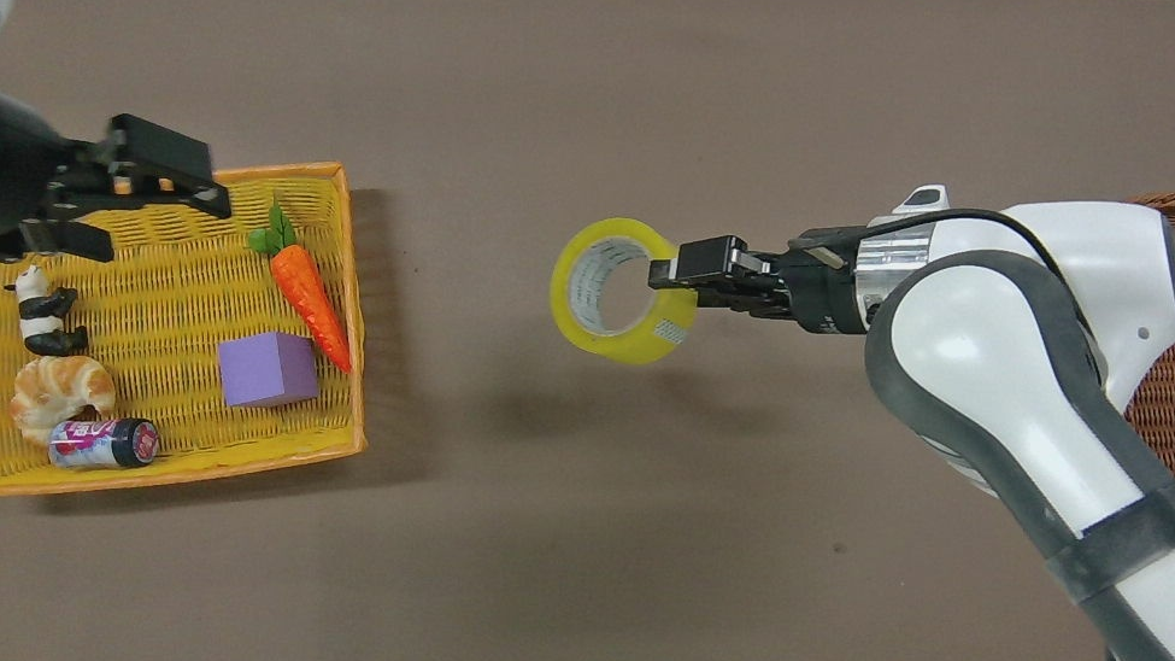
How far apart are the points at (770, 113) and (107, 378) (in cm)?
72.9
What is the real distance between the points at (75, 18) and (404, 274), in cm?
45.9
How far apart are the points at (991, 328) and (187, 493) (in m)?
0.809
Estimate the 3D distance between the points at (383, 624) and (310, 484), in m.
0.159
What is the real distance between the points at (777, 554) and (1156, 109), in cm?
61.8
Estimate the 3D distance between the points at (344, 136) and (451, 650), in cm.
54.6
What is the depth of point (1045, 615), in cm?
83.8
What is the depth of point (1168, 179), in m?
0.873
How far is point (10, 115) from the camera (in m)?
0.411
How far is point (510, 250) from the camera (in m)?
0.866
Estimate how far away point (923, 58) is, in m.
0.881
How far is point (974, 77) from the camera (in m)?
0.881
